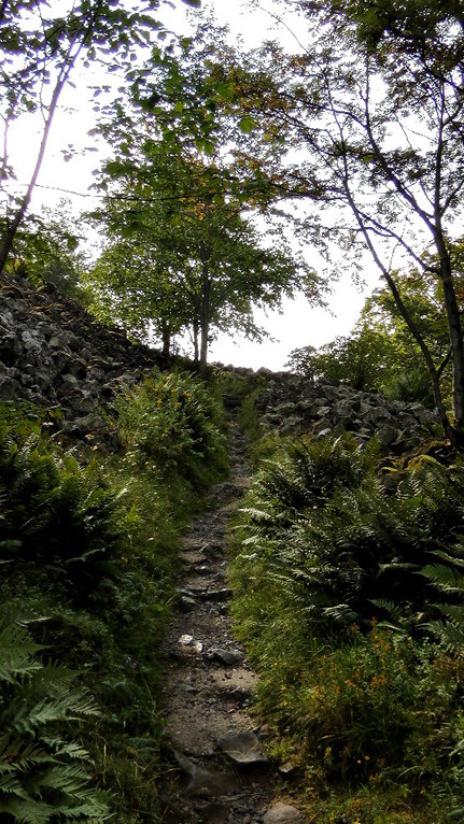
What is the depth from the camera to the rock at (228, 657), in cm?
537.5
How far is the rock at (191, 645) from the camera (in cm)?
557.8
